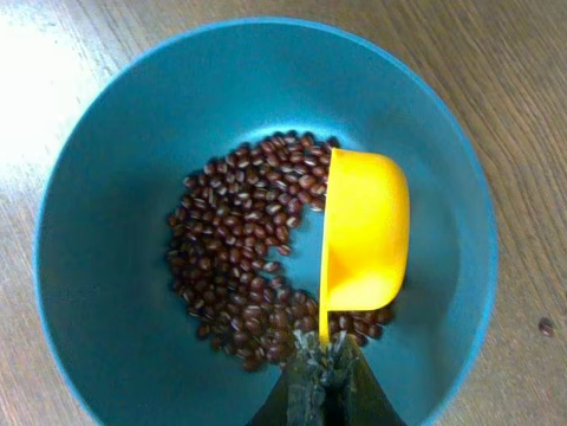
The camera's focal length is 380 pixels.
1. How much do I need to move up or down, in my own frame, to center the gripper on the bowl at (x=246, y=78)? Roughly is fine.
2 inches up.
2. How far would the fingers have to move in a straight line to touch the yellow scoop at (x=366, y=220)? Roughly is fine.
2 inches.
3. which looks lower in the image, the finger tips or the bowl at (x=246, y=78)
The finger tips.
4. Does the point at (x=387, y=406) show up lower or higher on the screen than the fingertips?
Lower.
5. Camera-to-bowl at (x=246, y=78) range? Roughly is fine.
7 inches.
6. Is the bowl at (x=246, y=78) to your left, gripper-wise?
Yes.
